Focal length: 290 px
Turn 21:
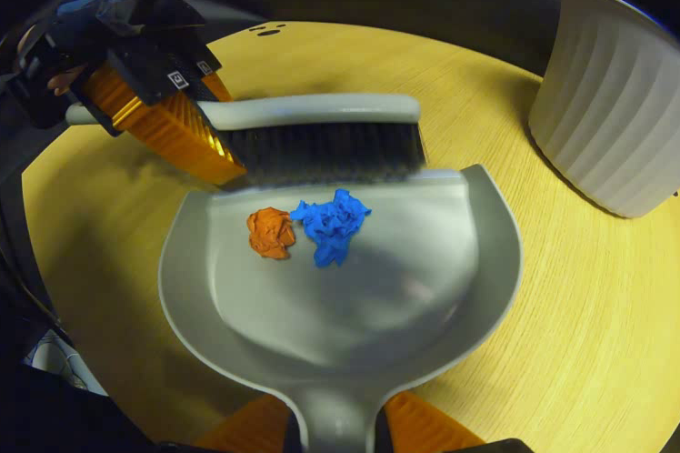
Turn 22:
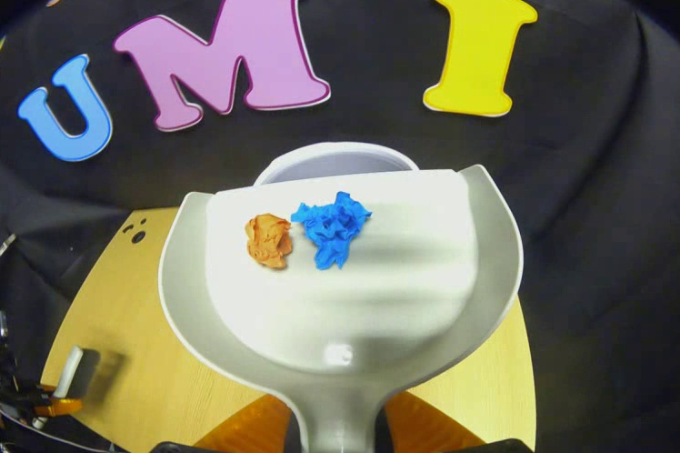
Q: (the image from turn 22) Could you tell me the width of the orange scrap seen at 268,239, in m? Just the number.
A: 0.027
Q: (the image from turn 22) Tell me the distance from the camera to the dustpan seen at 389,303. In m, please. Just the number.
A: 0.154
